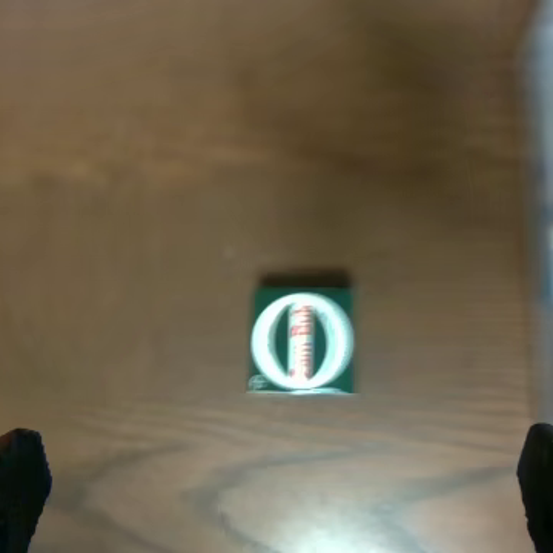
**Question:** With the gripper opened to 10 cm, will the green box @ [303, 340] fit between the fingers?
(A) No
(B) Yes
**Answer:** B

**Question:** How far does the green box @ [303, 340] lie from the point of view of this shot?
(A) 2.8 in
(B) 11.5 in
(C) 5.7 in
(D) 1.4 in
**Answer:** B

